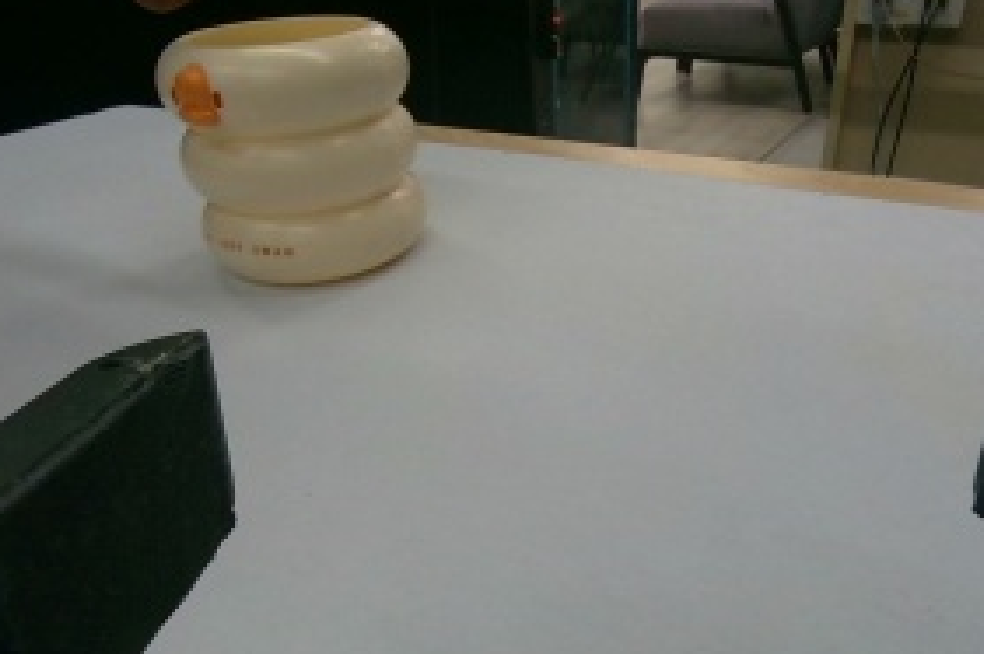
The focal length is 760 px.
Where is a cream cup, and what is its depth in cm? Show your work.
Pixel: (267, 78)
Edges: (159, 84), (407, 68)
Apparent size = √((407 − 159)² + (84 − 68)²) = 249 px
True size ≈ 9.7 cm
Depth = focal length × true size / apparent size = 760 × 9.7 / 249 = 29.6 cm
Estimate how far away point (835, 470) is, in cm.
21.8
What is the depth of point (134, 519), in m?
0.071
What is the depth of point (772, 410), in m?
0.244
